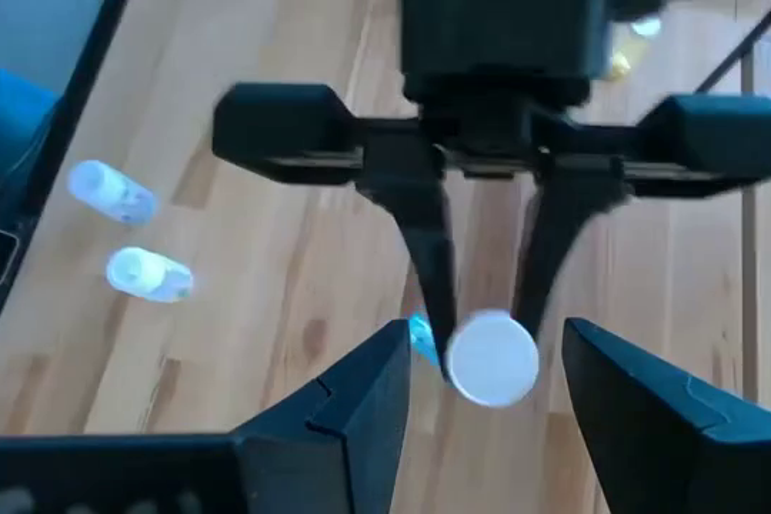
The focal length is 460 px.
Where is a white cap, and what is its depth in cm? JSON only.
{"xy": [493, 354], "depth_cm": 13.3}
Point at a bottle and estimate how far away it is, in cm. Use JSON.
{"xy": [144, 273], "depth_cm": 32.1}
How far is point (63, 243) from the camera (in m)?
0.38
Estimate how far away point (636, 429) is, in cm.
7.3
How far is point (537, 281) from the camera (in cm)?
16.6
